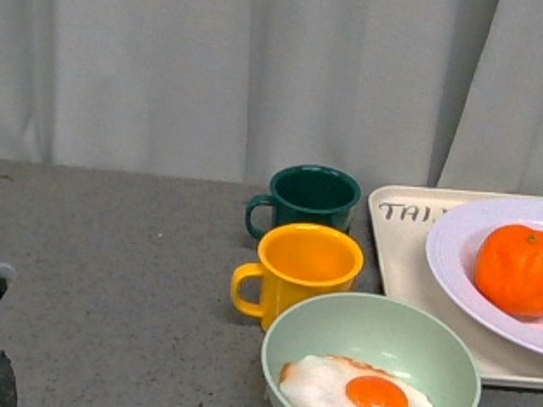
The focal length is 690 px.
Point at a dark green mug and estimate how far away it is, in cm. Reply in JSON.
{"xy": [329, 187], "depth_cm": 60.3}
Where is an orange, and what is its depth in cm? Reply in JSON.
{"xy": [524, 274], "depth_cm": 52.4}
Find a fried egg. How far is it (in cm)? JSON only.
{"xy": [351, 397], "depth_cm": 43.8}
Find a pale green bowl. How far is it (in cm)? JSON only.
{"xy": [383, 331], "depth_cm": 47.9}
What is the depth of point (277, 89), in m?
0.68
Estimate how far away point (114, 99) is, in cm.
68.9
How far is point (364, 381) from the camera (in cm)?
45.3
